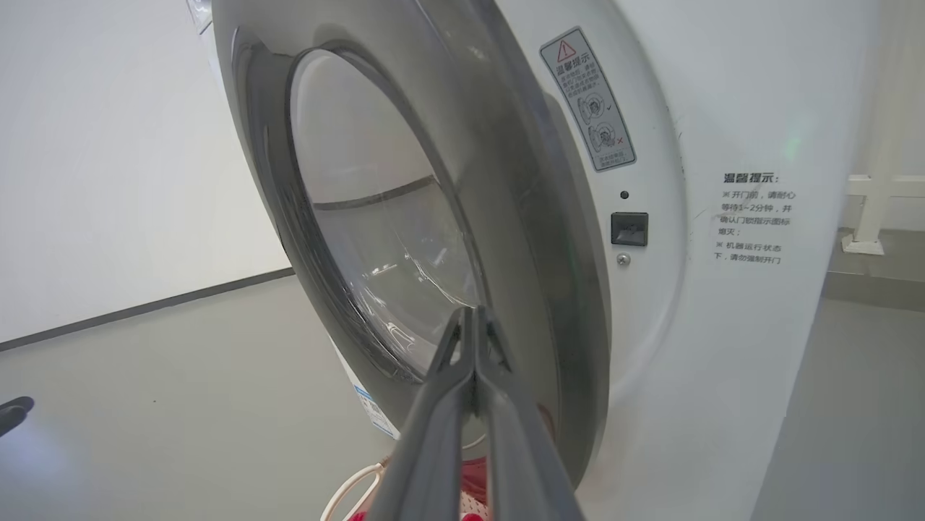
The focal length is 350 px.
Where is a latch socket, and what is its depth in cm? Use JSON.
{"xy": [629, 227], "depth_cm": 21.5}
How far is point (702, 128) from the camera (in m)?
0.16
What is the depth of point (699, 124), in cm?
15.9
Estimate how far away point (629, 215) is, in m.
0.21
